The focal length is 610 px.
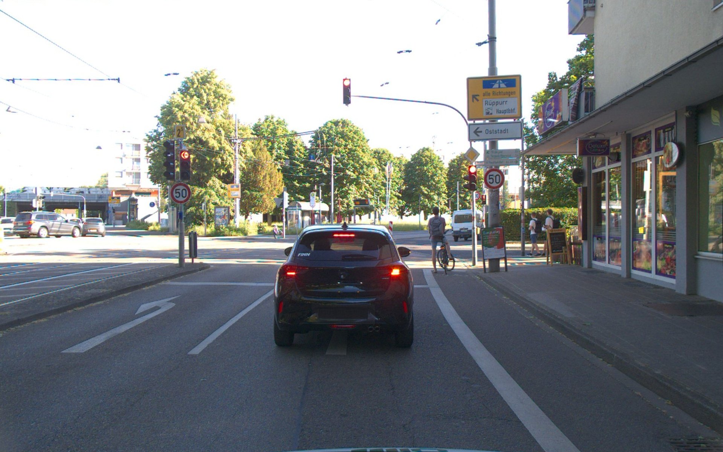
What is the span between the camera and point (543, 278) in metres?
14.3

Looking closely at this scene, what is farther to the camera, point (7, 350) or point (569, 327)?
point (569, 327)

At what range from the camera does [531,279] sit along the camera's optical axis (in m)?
14.1

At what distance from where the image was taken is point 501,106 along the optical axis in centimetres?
1749

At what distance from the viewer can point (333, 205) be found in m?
76.4

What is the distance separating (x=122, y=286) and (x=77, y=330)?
410 cm

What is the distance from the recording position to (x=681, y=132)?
11.0 m

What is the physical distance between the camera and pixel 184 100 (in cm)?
5680

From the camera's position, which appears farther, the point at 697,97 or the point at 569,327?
the point at 697,97

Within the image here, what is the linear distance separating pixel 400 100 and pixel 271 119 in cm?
5831

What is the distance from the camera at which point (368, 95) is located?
20.8 m

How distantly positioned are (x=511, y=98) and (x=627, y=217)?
5.21 m

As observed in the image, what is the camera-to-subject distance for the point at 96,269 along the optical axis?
18284 millimetres

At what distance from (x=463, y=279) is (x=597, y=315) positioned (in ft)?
23.2

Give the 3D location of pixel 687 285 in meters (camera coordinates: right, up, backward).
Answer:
(5.67, -1.06, -10.80)

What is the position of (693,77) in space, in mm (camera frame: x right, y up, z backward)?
(4540, 1926, -8476)

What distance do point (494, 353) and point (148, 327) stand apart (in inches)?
186

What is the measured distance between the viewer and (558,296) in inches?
437

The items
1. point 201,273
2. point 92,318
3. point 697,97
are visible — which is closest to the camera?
point 92,318

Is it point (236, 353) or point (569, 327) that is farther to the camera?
point (569, 327)

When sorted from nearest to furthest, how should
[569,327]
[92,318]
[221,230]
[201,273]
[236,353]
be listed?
1. [236,353]
2. [569,327]
3. [92,318]
4. [201,273]
5. [221,230]

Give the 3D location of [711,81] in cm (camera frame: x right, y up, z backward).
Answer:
(493, 192, -872)

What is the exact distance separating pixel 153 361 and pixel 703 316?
723 centimetres
